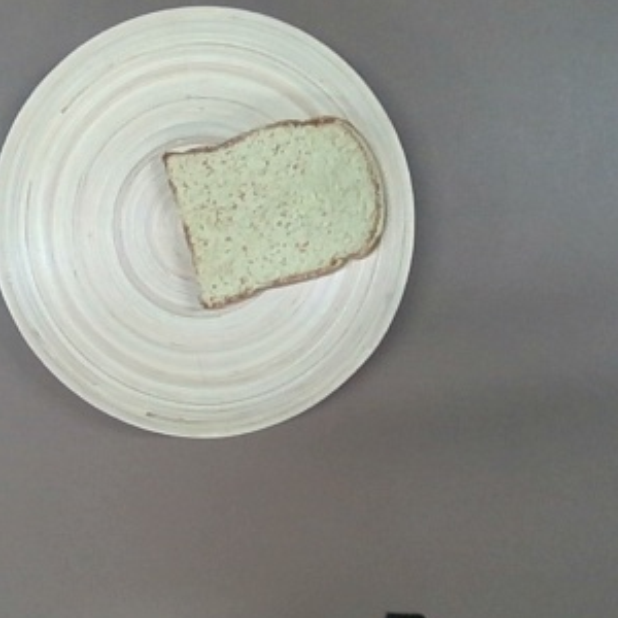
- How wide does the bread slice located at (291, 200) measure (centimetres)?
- approx. 14.1 cm
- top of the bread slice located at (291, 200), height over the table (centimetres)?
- approx. 4.9 cm
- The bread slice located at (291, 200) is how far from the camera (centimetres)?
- approx. 56.3 cm
